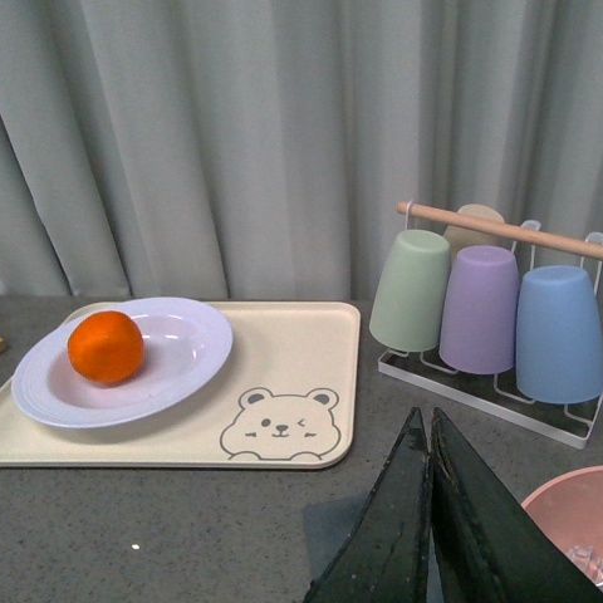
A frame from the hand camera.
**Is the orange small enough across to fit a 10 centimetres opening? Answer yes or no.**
Yes

